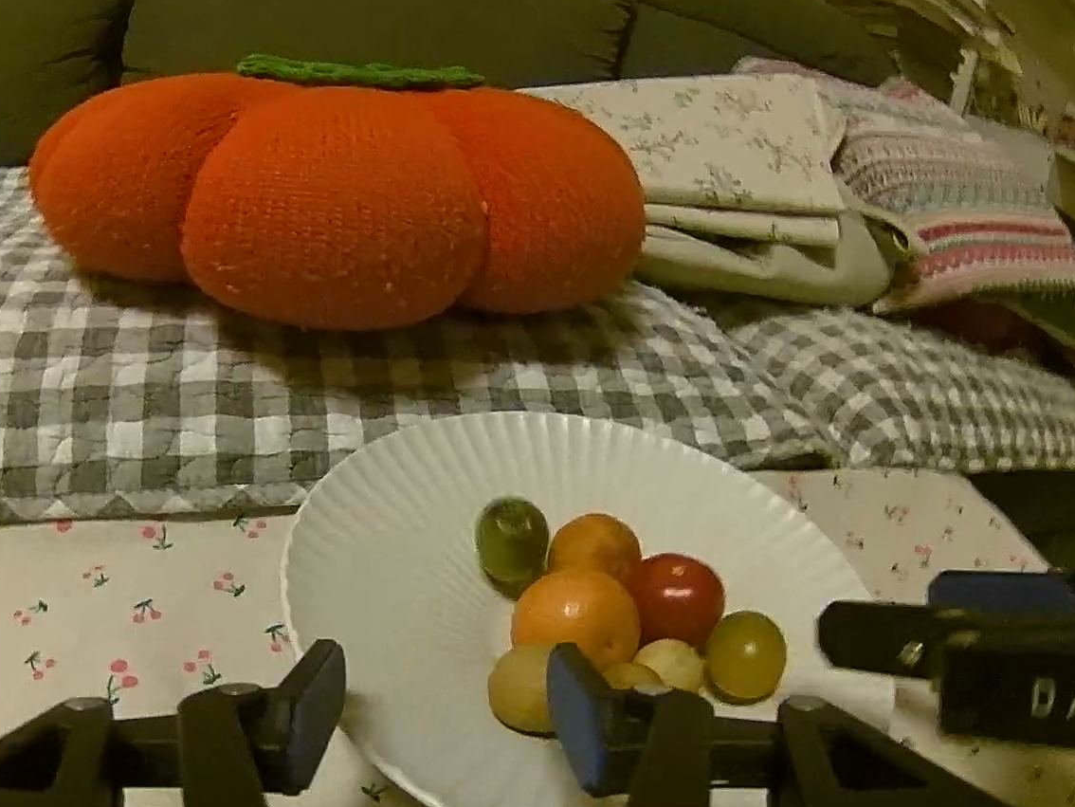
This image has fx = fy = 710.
With the green fruit near x=511, y=527 in the right hand and the orange pumpkin cushion near x=311, y=207 in the left, each pinched across its width, which hand has the larger gap between its fingers, right arm or left arm?
Answer: left arm
Holding which one near the lens would let the robot see less of the scene, the green fruit near x=511, y=527 or the orange pumpkin cushion near x=311, y=207?
Answer: the orange pumpkin cushion
